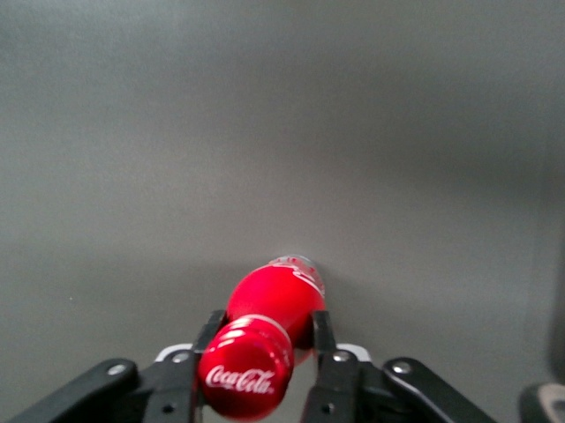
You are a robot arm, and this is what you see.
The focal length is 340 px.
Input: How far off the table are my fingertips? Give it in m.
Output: The tips are 0.126 metres up.
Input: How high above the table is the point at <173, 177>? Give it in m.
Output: It's 0.000 metres up.
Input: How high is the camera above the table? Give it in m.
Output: It's 0.282 metres up.
